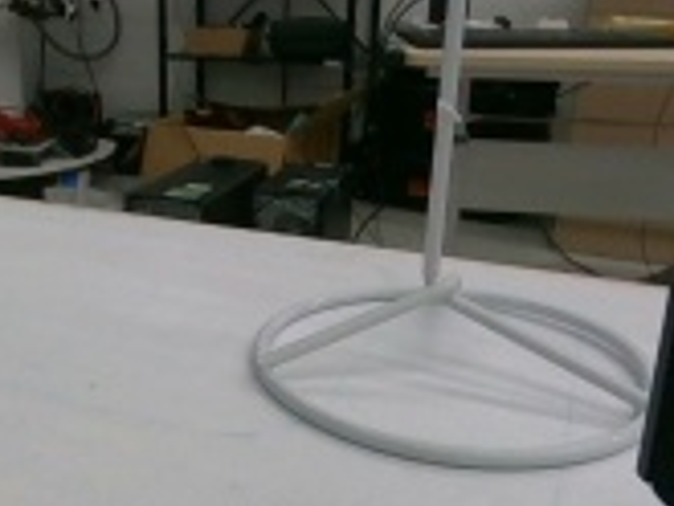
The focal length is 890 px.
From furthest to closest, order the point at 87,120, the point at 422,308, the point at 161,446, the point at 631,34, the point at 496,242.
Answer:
the point at 87,120, the point at 496,242, the point at 631,34, the point at 422,308, the point at 161,446

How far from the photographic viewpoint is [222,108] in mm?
3010

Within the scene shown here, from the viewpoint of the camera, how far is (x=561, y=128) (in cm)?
253.5

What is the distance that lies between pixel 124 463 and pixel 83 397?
44mm

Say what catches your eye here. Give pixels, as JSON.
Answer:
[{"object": "white wire display stand", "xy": [451, 361]}]

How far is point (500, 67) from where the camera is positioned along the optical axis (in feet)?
4.75

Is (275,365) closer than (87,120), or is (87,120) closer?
(275,365)

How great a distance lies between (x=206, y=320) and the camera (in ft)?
1.15

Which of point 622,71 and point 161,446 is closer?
point 161,446

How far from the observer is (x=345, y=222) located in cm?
203.5

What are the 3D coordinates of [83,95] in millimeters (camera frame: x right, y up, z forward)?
(-966, 601, 3299)

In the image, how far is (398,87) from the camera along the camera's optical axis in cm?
281.3

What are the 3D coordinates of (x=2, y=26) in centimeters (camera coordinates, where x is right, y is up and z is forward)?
(-118.7, 81.0, 303.0)

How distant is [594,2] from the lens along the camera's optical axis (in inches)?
95.94

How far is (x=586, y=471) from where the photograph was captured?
264 millimetres

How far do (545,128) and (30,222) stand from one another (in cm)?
216.1

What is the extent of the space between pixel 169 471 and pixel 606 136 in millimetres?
2395

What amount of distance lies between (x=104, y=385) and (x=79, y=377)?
12 mm
